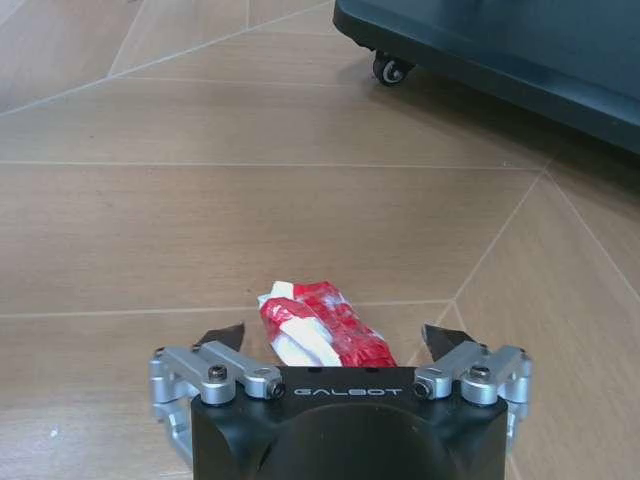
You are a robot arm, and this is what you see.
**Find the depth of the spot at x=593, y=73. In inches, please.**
Depth: 12 in.

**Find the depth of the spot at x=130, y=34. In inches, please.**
Depth: 18 in.

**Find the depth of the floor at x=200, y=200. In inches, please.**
Depth: 12 in.

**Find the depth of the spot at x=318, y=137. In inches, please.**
Depth: 14 in.

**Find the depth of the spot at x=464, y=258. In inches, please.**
Depth: 11 in.

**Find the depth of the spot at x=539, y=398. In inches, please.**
Depth: 9 in.

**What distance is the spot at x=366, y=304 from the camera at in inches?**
It's about 10 in away.

